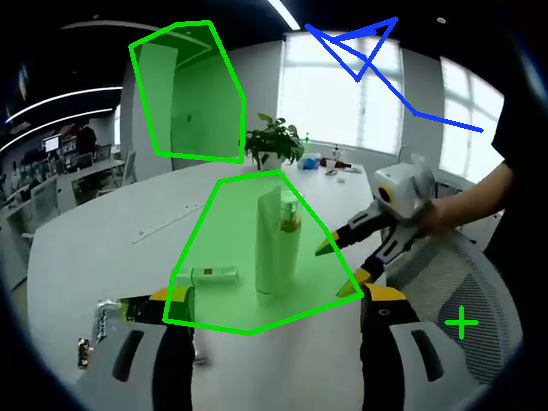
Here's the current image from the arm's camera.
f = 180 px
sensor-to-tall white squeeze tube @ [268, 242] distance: 0.21 metres
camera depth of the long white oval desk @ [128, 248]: 0.33 metres
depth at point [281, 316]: 0.25 metres
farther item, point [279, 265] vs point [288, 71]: point [288, 71]
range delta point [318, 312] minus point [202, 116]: -2.62 metres
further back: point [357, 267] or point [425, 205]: point [357, 267]
